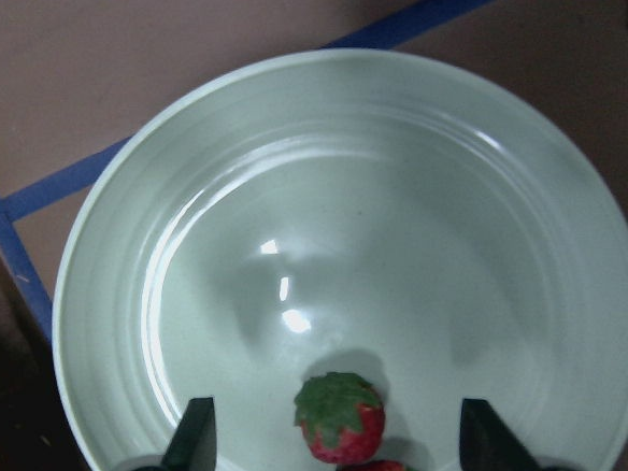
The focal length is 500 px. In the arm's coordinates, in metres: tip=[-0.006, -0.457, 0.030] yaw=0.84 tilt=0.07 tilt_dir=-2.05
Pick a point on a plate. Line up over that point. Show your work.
Plate: at (368, 213)
Spot straight below the gripper: (325, 422)
Gap right in the image ≈ 0.016 m
Gap up in the image ≈ 0.071 m
Image right, in the arm's axes = (cos(yaw), sin(yaw)) = (cos(0.84), sin(0.84)) = (0.667, 0.745)
Image up, in the arm's axes = (-sin(yaw), cos(yaw)) = (-0.745, 0.667)
Move = gap right × image right + gap up × image up = 0.016 × (0.667, 0.745) + 0.071 × (-0.745, 0.667) = (-0.042, 0.059) m
Goal = tip + move = (-0.006, -0.457) + (-0.042, 0.059) = (-0.048, -0.398) m
Distance to move = √((-0.042)² + 0.059²) = 0.072 m
Lined up before moving (within 0.02 m)? 0.072 ≥ 0.02, so no
